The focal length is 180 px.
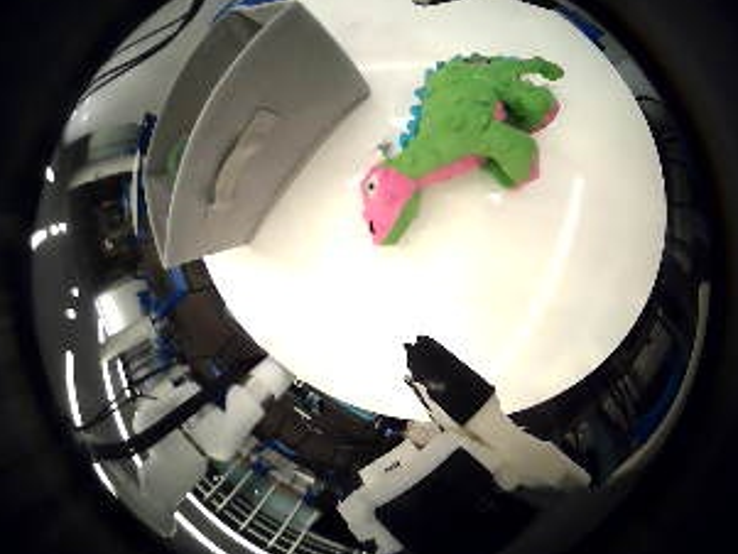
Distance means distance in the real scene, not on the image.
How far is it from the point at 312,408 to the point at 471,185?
0.878 meters

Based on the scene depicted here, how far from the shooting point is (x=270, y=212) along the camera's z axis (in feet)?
0.887

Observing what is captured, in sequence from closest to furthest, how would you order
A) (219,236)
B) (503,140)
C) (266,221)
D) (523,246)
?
(503,140) → (523,246) → (219,236) → (266,221)

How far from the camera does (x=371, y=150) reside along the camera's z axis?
19.4 centimetres

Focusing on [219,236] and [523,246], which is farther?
[219,236]

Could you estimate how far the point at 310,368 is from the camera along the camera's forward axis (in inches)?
14.35

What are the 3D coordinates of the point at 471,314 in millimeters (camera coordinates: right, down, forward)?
(131, 49, 216)

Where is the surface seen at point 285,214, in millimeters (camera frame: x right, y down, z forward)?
(-129, -97, 263)

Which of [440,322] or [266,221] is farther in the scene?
[266,221]

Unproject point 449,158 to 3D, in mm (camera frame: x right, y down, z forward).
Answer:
(68, -99, 129)

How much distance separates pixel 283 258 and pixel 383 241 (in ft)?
0.625

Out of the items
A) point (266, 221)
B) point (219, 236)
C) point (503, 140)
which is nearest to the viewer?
point (503, 140)

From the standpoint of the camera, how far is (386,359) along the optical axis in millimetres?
284

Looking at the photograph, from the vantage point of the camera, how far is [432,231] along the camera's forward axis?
0.202 m

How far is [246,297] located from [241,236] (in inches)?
6.38

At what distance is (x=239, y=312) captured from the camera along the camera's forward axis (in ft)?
1.312

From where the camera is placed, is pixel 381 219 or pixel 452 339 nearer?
pixel 381 219

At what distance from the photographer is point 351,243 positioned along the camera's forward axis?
0.791 ft

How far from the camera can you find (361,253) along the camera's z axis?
0.241 meters

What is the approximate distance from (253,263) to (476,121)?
389 mm

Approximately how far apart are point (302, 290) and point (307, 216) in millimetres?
120

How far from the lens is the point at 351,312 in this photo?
277 millimetres

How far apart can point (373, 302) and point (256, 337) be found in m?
0.342
